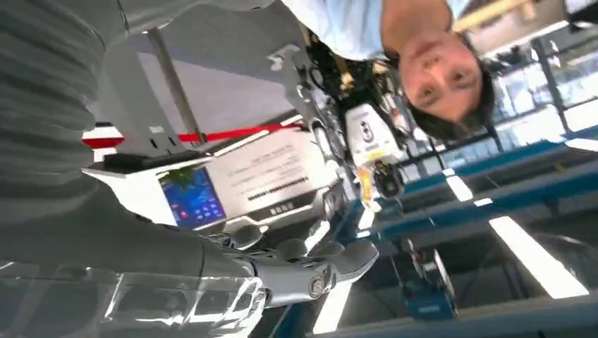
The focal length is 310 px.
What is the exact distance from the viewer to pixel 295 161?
8339mm

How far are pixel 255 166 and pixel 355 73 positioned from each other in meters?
6.88

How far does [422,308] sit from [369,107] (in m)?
1.27

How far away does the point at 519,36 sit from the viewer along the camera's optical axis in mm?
2335

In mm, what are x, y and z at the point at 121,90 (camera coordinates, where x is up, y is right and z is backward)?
(329, -722, -1229)

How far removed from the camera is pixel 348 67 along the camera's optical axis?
198.0cm

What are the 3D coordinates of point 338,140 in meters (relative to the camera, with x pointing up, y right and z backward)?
(0.202, 0.257, -1.993)

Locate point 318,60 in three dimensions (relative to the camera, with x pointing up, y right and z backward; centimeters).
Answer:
(74.0, 12.7, -203.6)

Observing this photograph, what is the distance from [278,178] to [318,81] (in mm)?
6526

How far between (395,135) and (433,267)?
33.68 inches

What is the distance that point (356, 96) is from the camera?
195.9cm

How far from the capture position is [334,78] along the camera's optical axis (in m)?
1.96

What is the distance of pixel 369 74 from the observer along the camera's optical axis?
1.94m

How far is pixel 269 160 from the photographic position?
8522mm

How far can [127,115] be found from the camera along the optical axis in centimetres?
121.4

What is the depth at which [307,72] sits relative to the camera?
2070 millimetres
